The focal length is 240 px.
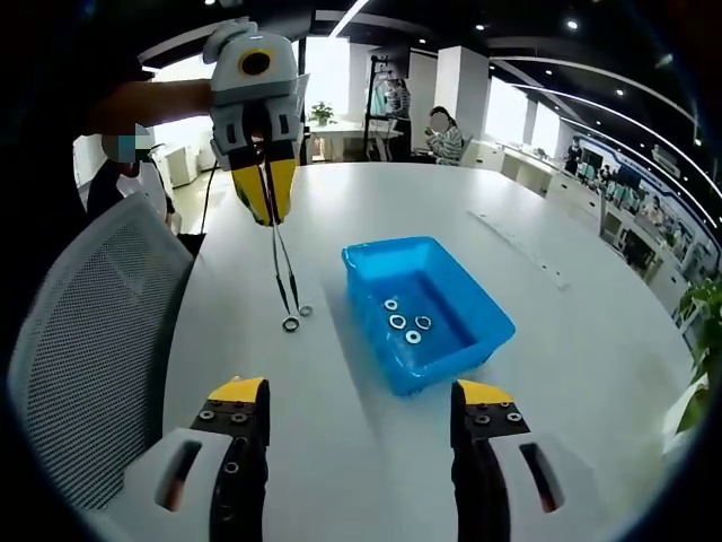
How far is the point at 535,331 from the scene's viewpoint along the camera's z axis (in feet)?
0.80

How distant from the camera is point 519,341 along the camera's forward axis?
0.23 metres

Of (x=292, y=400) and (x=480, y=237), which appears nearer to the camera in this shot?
(x=292, y=400)

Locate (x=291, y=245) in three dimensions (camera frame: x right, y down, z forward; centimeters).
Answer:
(-11.2, -4.7, 35.9)

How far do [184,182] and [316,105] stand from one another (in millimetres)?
2457

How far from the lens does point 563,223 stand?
58.1cm

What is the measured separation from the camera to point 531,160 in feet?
8.20

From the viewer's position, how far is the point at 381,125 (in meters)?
1.98

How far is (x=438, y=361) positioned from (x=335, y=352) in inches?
4.01

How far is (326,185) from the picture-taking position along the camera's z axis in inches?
23.04

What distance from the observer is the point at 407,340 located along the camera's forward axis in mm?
229

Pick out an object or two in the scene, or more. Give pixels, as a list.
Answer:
- tweezers (280, 281)

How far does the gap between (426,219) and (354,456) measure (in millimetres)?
424

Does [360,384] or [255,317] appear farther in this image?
[255,317]

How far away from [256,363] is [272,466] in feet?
0.33

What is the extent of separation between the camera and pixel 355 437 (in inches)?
6.15

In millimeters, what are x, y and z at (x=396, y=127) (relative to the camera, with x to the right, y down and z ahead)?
(345, -1541, 2120)

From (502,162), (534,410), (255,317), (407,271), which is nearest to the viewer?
(534,410)
